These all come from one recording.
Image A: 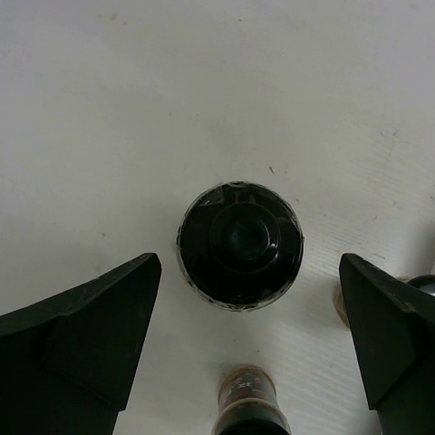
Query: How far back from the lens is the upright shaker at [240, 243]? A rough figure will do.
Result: 140 mm
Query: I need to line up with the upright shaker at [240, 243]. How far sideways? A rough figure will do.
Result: left 3 mm
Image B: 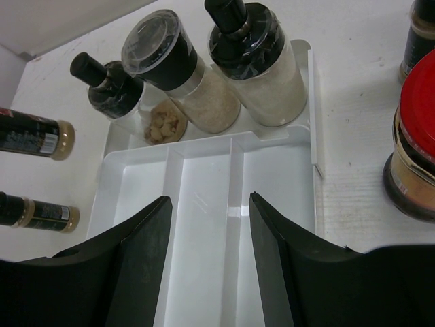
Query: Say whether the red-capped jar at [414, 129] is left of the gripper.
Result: nope
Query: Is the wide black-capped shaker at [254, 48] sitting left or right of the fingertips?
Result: right
